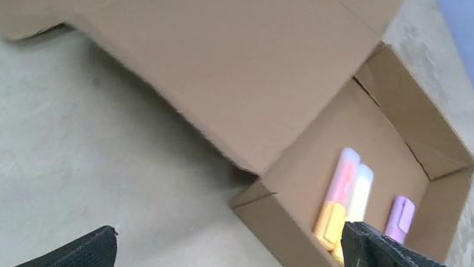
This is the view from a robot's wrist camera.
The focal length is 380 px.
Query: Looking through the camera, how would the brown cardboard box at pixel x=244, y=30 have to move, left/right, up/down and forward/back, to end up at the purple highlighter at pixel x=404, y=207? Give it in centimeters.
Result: right: 17.8; down: 17.0; forward: 8.0
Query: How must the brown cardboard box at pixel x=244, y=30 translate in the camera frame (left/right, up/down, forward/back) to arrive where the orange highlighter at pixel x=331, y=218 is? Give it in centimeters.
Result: right: 8.3; down: 17.3; forward: 1.6
